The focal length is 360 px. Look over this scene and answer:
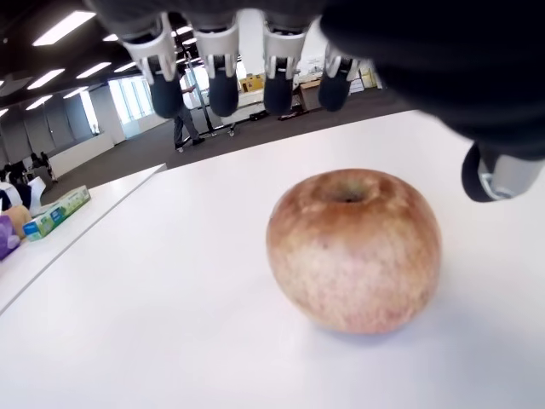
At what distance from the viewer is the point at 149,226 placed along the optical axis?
40.1 cm

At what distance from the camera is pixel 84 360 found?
185 mm

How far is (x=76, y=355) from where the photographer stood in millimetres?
191

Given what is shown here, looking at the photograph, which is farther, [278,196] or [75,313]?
[278,196]

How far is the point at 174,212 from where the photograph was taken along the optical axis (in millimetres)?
424

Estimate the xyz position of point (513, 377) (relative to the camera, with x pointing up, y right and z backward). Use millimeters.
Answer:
(-69, 98, -99)

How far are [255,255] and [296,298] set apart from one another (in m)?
0.124

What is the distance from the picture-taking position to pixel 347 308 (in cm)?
13.0

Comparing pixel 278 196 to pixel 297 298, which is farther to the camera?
pixel 278 196

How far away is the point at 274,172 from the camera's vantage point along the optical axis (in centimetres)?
46.2

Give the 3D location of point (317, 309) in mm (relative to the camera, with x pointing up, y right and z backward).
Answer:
(-42, 19, -139)

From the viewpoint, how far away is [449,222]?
0.229m

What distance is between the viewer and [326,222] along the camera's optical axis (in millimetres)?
133

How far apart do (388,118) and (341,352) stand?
518 millimetres

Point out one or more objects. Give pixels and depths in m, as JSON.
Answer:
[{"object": "apple", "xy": [352, 248], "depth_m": 0.125}]

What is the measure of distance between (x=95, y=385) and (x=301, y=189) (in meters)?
0.158

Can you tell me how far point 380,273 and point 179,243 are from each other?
0.242m
